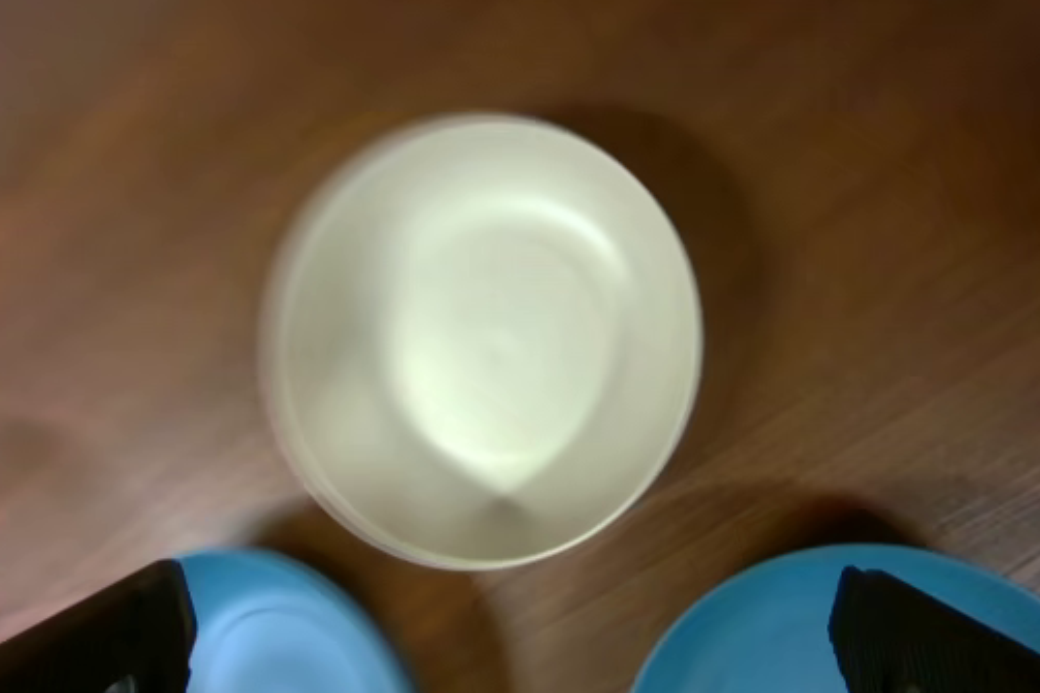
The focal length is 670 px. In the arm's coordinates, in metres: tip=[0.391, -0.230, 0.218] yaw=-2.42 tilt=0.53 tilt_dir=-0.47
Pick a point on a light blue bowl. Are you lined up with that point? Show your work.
Light blue bowl: at (739, 665)
Spot straight below the gripper: (630, 455)
Error right in the image ~ 0.049 m
Error up in the image ~ -0.095 m
Image right, in the arm's axes = (cos(yaw), sin(yaw)) = (cos(-2.42), sin(-2.42)) = (-0.751, -0.661)
Image up, in the arm's axes = (-sin(yaw), cos(yaw)) = (0.661, -0.751)
Move = error right * image right + error up * image up = 0.049 * (-0.751, -0.661) + (-0.095) * (0.661, -0.751) = (-0.100, 0.039) m
New position = tip + move = (0.391, -0.230) + (-0.100, 0.039) = (0.291, -0.191) m
Length of the move = sqrt((-0.100)**2 + 0.039**2) = 0.107 m
Lined up (within 0.02 m)? 0.107 >= 0.02, so no
